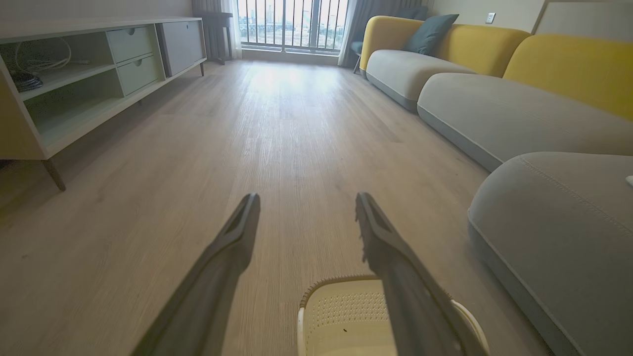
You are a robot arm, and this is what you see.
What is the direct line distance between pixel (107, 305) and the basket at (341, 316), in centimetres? approx. 54.7 centimetres
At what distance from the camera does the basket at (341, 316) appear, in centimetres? approx. 52.2 centimetres
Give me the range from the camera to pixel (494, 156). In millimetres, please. approx. 1108 millimetres
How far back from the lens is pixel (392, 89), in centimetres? approx. 211.0 centimetres
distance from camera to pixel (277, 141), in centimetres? approx. 132.4 centimetres
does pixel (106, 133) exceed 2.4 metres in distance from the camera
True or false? false
